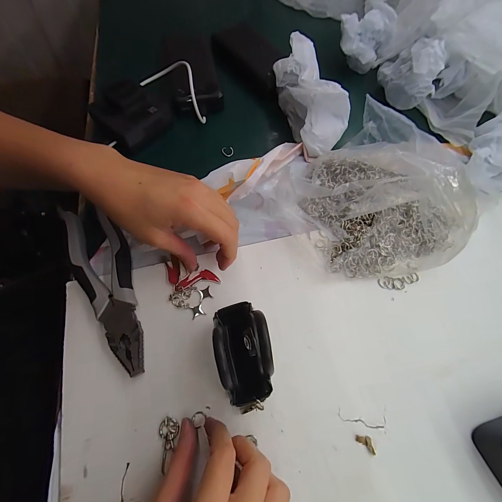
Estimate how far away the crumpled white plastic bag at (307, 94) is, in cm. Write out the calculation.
Edges: (278, 60), (334, 146)
True span parallel to the image plane ≈ 13.0 cm
Span in pixels = √((334 - 278)² + (146 - 60)²) = 103 px
Focal length ≈ 260 px
Depth = focal length · true span / span in pixels = 260 · 13.0 / 103 = 32.8 cm
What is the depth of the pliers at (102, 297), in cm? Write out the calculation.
Edges: (96, 210), (135, 376)
True span parallel to the image plane ≈ 16.9 cm
Span in pixels = √((135 - 96)² + (376 - 210)²) = 171 px
Depth = focal length · true span / span in pixels = 260 · 16.9 / 171 = 25.7 cm
